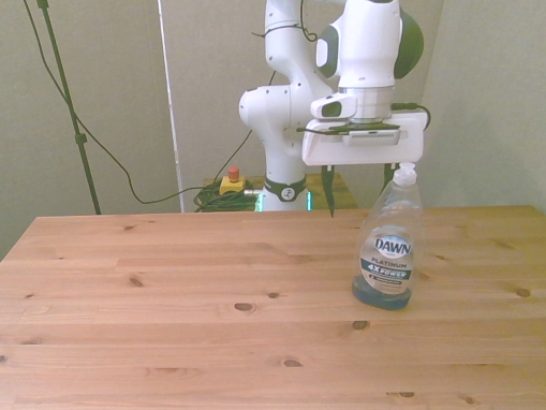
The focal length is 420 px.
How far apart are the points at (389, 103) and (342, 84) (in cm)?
8.0
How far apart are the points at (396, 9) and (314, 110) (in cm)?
17.5
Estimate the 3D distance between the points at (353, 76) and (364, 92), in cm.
3.0
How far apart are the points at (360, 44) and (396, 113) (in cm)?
13.4
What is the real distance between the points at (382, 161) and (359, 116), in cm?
9.7
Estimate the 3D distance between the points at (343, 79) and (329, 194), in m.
0.192
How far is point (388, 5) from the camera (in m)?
0.602
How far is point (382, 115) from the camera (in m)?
0.663
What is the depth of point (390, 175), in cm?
73.0
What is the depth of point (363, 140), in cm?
70.3
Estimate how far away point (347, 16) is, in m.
0.628
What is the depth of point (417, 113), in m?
0.690
